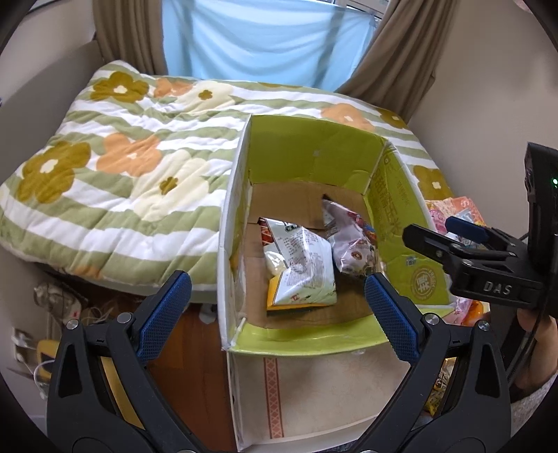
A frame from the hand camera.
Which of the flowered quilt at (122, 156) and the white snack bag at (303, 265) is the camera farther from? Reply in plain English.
Of the pair the flowered quilt at (122, 156) and the white snack bag at (303, 265), the one farther out is the flowered quilt.

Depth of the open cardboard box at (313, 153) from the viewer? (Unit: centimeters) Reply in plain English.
The open cardboard box at (313, 153) has a depth from the camera of 37.7 centimeters.

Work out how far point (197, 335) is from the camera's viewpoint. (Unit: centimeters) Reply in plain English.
Point (197, 335) is at a depth of 71.0 centimeters.

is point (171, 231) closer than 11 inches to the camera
No

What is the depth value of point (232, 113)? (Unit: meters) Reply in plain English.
Point (232, 113) sits 0.879 meters from the camera.

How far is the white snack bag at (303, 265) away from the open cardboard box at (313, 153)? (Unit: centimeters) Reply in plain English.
The 3D distance between the white snack bag at (303, 265) and the open cardboard box at (313, 153) comes to 22.1 centimeters.

